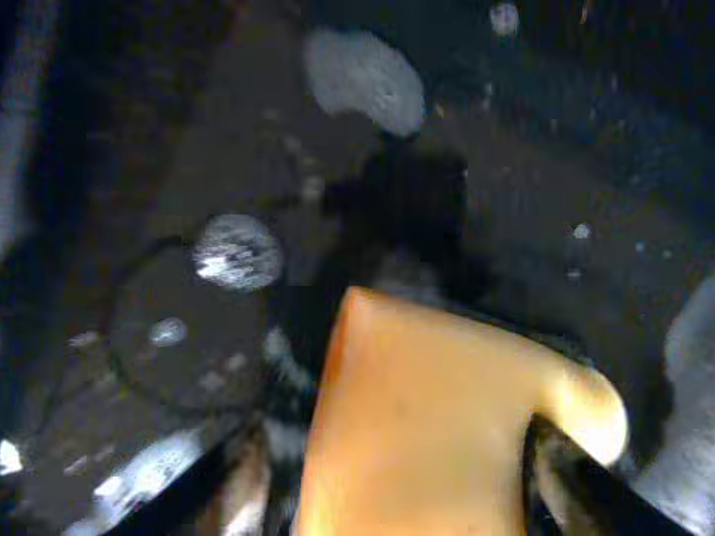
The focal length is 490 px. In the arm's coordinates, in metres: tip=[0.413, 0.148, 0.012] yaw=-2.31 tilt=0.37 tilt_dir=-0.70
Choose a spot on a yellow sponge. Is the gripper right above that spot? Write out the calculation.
Yellow sponge: pixel (432, 378)
Where the gripper would land: (393, 439)
Error right in the image: about 0.007 m
Error up in the image: about 0.016 m
Image right, in the arm's axes = (cos(yaw), sin(yaw)) = (cos(-2.31), sin(-2.31)) = (-0.674, -0.739)
Image up, in the arm's axes = (-sin(yaw), cos(yaw)) = (0.739, -0.674)
Move = error right * image right + error up * image up = 0.007 * (-0.674, -0.739) + 0.016 * (0.739, -0.674) = (0.007, -0.016) m
Goal = tip + move = (0.413, 0.148) + (0.007, -0.016) = (0.420, 0.132) m
Distance to move = sqrt(0.007^2 + (-0.016)^2) = 0.017 m
Lined up (within 0.02 m)? 0.017 < 0.02, so yes
